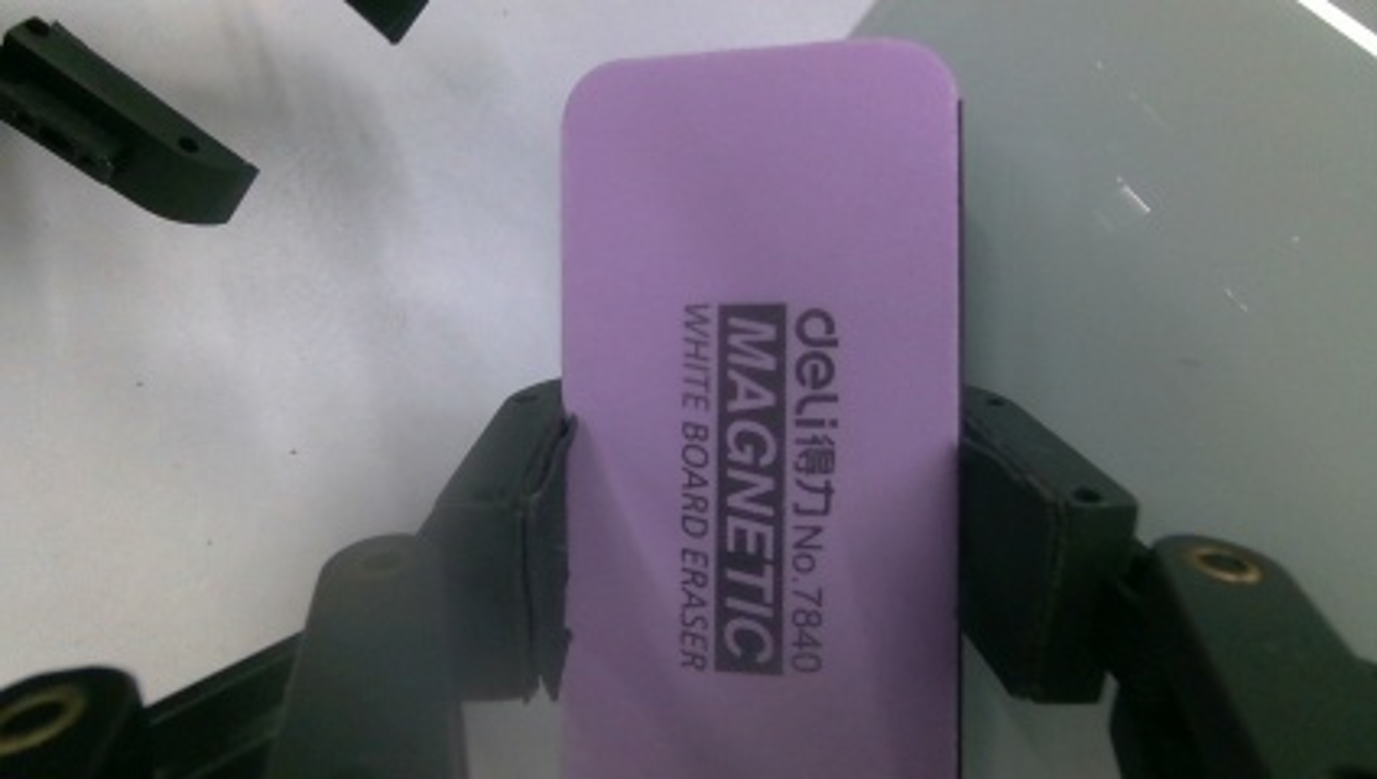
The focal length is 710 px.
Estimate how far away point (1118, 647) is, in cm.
6.5
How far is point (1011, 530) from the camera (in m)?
0.071
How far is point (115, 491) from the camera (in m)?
0.161
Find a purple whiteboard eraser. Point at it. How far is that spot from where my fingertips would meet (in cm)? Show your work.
Where the fingertips would meet: at (743, 430), depth ≈ 11.2 cm
Purple whiteboard eraser: at (761, 202), depth ≈ 7.6 cm
Forward = object depth - fingertip depth = 7.6 - 11.2 = -3.6 cm
Right of the fingertips ≈ -0.1 cm
Down from the fingertips ≈ -2.6 cm
Total distance = sqrt(forward^2 + right^2 + down^2) = sqrt((-3.6)^2 + (-0.1)^2 + (-2.6)^2) = 4.4 cm
